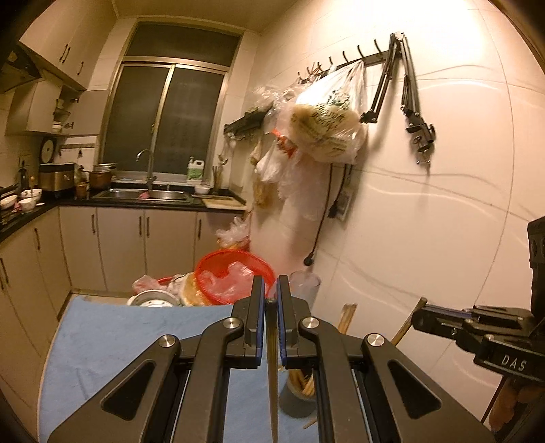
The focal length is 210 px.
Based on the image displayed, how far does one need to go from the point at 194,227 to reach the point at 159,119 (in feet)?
3.63

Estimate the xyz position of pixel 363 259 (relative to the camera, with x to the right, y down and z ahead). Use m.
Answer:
(0.268, 0.095, 0.565)

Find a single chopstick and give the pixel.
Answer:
(273, 375)

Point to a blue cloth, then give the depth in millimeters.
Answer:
[136,341], 339 millimeters

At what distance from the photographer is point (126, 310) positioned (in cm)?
41.3

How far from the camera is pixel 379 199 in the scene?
0.52 m

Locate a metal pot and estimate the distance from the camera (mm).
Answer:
(153, 300), 758 mm

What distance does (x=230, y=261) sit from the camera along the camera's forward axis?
37.61 inches

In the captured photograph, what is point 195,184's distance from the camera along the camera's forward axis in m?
1.78

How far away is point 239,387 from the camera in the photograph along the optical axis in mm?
311

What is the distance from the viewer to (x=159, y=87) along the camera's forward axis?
4.603ft

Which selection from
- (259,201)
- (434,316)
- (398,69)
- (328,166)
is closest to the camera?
(434,316)

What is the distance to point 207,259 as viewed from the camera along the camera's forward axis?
87.2 centimetres

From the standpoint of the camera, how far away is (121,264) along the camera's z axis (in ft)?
3.95

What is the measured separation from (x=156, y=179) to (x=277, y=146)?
1345 mm

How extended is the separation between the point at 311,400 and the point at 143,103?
2190 mm

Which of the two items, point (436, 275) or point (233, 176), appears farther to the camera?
point (233, 176)

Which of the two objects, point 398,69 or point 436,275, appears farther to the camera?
point 398,69

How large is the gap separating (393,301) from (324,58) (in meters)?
0.99

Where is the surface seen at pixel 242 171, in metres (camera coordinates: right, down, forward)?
(-0.220, -0.420, 1.533)
